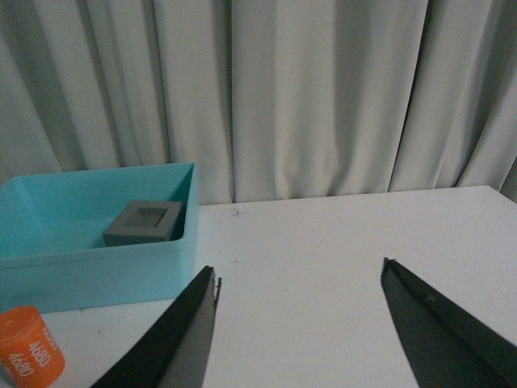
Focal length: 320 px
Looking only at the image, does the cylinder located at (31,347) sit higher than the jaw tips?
no
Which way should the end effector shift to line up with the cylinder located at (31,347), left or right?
left
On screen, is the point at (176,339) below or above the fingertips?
below
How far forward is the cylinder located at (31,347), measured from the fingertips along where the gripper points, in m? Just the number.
0.119
